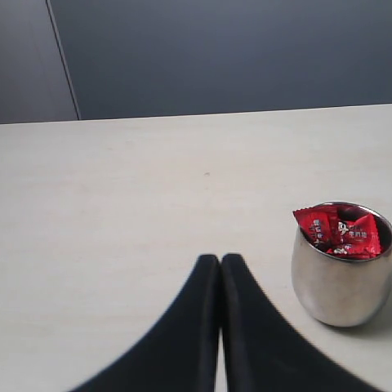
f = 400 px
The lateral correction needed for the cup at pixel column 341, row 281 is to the right.
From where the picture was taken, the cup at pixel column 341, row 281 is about 296 mm away.
